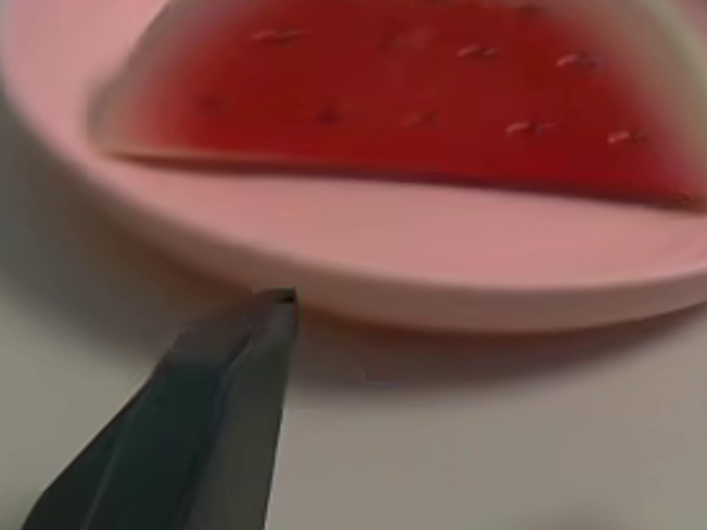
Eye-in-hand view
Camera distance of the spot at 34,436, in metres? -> 0.163 metres
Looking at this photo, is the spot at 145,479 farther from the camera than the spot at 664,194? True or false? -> False
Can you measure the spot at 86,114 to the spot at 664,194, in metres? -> 0.123 metres
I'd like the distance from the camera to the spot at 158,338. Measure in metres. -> 0.180 metres
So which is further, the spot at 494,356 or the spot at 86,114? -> The spot at 86,114
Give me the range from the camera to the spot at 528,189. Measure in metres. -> 0.211 metres
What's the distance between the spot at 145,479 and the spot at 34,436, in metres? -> 0.080 metres
